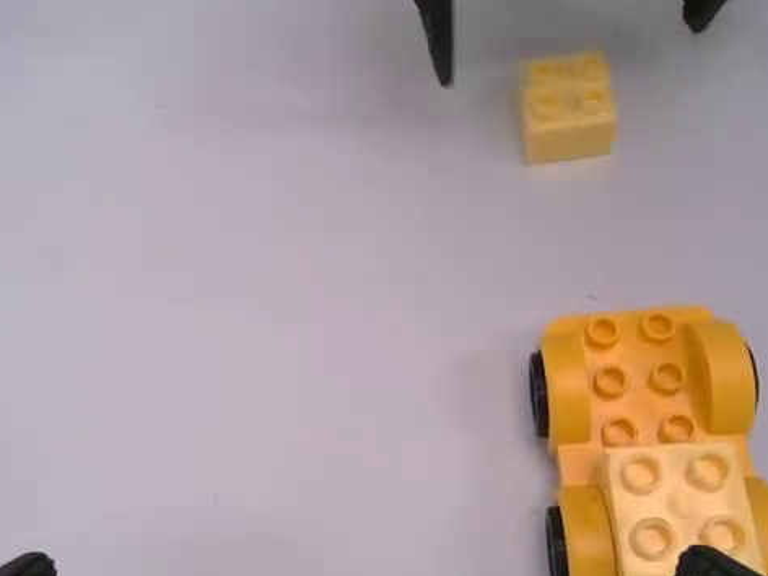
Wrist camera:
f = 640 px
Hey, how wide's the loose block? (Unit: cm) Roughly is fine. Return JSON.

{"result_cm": 3}

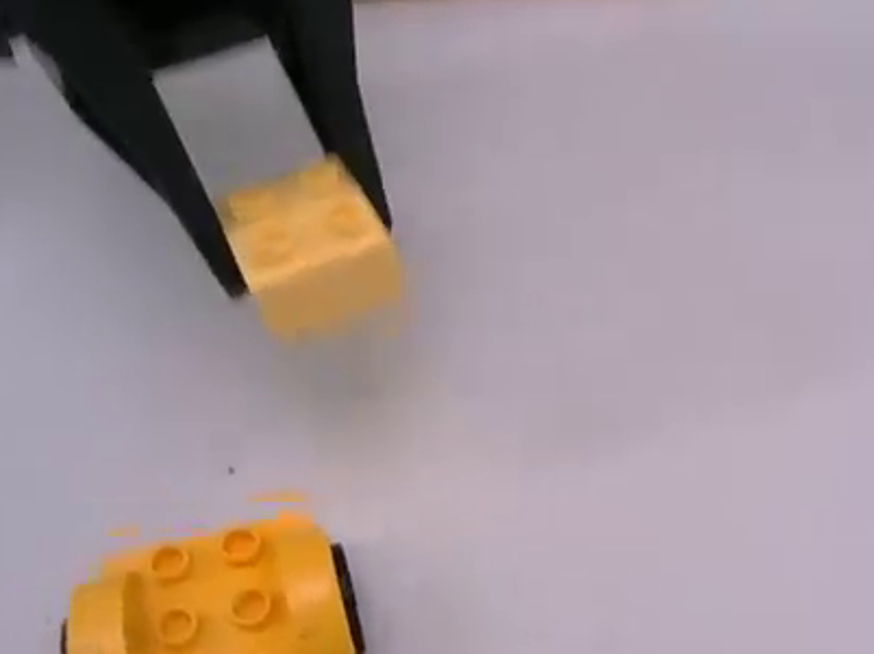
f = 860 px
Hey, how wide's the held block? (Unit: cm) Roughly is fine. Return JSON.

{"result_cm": 3}

